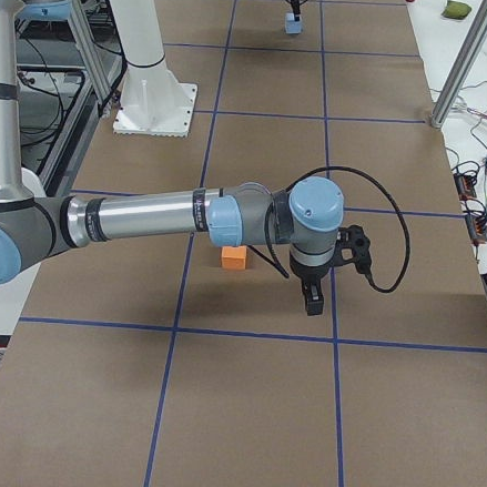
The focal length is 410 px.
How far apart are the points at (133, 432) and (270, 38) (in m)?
1.538
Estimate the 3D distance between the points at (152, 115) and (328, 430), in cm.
108.6
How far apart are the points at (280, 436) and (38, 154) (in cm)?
208.1
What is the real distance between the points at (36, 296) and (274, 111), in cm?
96.2
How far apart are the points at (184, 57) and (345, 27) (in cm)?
72.2
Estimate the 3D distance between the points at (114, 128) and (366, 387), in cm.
111.9
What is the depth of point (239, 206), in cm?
58.1
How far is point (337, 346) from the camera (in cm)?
99.5
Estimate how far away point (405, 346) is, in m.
0.997
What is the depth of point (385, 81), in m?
1.584
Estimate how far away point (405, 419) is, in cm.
90.6
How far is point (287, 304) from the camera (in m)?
1.058
